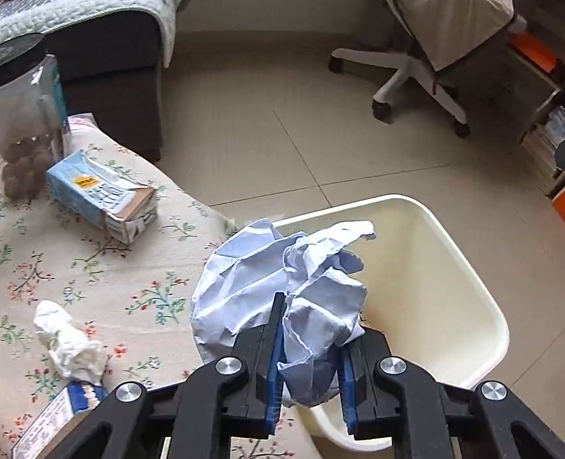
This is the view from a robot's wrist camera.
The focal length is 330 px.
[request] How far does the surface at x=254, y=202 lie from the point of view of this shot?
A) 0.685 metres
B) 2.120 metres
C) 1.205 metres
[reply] A
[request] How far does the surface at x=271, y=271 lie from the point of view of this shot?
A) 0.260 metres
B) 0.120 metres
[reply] B
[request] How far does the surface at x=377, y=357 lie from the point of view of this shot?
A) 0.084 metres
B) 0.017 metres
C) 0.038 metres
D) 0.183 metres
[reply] A
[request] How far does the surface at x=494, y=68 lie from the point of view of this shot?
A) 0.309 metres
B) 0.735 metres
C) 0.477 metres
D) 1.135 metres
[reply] D
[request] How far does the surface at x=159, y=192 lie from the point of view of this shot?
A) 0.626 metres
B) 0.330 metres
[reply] B
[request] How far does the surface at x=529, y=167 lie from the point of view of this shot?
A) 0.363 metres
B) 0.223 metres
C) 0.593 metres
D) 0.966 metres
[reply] D
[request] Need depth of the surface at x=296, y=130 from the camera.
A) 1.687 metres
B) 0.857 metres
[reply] B
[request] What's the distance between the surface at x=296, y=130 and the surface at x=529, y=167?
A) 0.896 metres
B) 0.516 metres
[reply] A
